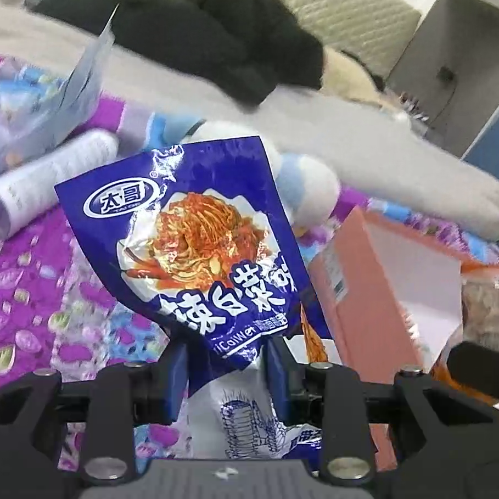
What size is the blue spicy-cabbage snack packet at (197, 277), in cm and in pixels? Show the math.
Real size ≈ 8.8 cm
Endpoints: (153, 150), (229, 367)
Size in pixels = √((229 - 153)² + (367 - 150)²) = 230 px
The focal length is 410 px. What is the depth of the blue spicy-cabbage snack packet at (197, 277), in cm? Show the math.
Depth = focal length · real size / size in pixels = 410 · 8.8 / 230 = 15.7 cm
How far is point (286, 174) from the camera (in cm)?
54.6
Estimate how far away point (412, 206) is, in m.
0.812
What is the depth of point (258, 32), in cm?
88.2
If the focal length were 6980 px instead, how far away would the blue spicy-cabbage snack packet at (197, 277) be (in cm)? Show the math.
Depth = focal length · real size / size in pixels = 6980 · 8.8 / 230 = 267.1 cm
